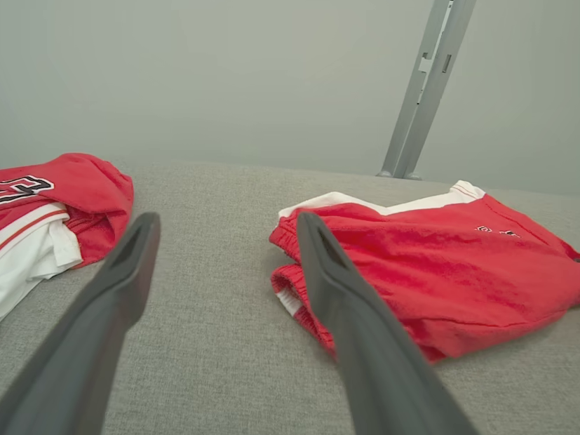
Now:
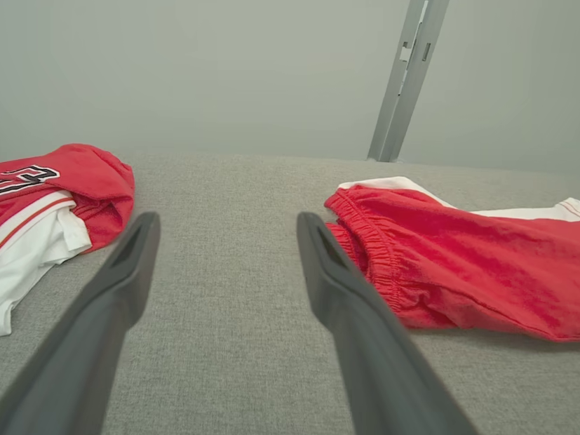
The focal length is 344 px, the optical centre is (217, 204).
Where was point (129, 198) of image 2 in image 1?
[124, 212]
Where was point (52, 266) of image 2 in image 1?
[40, 281]
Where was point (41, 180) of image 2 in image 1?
[34, 192]
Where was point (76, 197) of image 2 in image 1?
[70, 210]
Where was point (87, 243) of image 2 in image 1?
[77, 258]
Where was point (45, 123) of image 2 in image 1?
[57, 125]
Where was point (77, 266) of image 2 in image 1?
[66, 282]
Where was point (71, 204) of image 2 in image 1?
[65, 217]
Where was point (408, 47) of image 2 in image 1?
[428, 58]
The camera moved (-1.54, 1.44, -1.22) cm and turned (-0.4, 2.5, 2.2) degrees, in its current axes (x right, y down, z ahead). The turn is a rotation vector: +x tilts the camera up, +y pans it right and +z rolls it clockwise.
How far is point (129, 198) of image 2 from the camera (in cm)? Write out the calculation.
Match in image 1: (124, 212)
Lens distortion: small
With the camera's turn undone = (124, 212) rotated by (0.4, -2.5, -2.2) degrees = (108, 214)
Shift in x = 108 - 129 = -21 px
Pixels from centre = 108 - 217 = -109 px
Depth = (focal length × move right - pixels from centre × move ahead) / shift = (344 × (-1.54) - (-109) × (-1.22)) / (-21) = (-529.76 - 132.98) / (-21) = -662.74 / (-21) = 31.6 cm
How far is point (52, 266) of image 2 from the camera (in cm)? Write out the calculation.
Match in image 1: (40, 281)
Lens distortion: small
With the camera's turn undone = (40, 281) rotated by (0.4, -2.5, -2.2) degrees = (24, 287)
Shift in x = 24 - 52 = -28 px
Pixels from centre = 24 - 217 = -193 px
Depth = (focal length × move right - pixels from centre × move ahead) / shift = (344 × (-1.54) - (-193) × (-1.22)) / (-28) = (-529.76 - 235.46) / (-28) = -765.22 / (-28) = 27.3 cm
